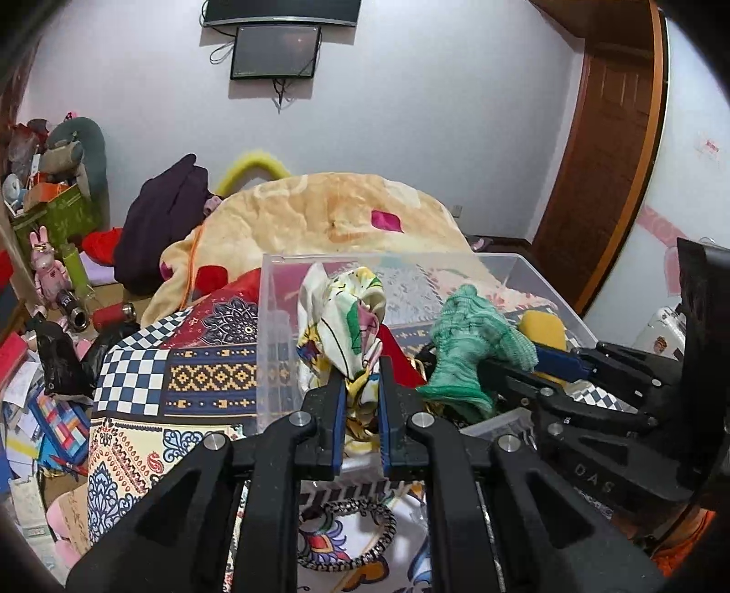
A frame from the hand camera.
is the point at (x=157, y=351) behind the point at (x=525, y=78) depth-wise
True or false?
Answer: False.
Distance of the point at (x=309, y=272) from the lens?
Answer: 163 mm, roughly.
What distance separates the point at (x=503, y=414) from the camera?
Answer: 125 mm from the camera.
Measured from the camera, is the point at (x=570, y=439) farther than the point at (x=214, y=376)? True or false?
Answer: False.
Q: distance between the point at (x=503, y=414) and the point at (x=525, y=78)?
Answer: About 2140 mm apart.
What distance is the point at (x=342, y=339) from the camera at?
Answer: Estimated at 122 mm.
